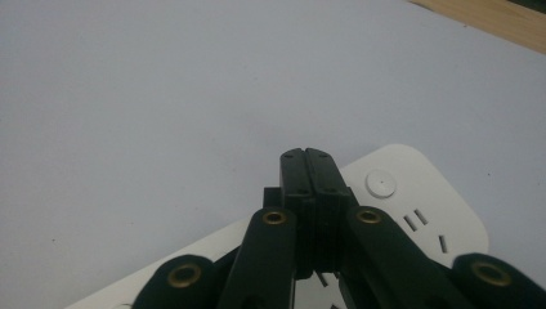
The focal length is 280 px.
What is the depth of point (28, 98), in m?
0.199
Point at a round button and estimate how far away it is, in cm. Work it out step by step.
Pixel: (380, 179)
Edge pixels: (366, 184), (395, 184)
Size in the image = 395 - 366 = 29 px
Actual size ≈ 1.5 cm
Distance = focal length × actual size / size in the image = 280 × 1.5 / 29 = 14.5 cm
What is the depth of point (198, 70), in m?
0.214
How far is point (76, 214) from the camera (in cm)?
15.9
